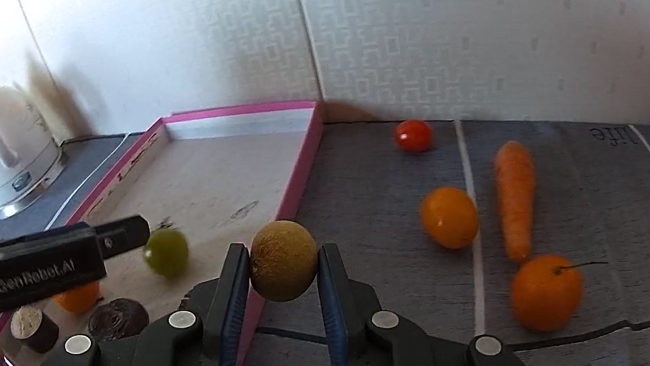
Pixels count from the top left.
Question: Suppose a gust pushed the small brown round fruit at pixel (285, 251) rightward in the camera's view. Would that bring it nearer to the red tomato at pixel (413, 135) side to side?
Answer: yes

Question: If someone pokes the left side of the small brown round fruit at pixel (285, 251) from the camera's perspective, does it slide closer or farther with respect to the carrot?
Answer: closer

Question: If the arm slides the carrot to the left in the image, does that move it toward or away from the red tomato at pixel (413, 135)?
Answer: toward

